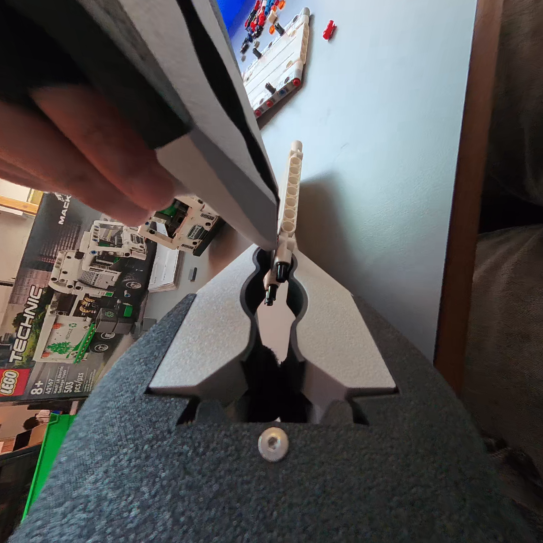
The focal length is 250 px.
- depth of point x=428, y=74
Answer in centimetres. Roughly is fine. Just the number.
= 11
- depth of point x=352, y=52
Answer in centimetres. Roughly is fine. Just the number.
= 16
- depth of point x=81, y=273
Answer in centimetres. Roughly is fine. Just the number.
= 45
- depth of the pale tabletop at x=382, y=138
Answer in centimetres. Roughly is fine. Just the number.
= 13
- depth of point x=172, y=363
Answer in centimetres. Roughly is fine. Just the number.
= 7
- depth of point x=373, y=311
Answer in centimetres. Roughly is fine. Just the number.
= 9
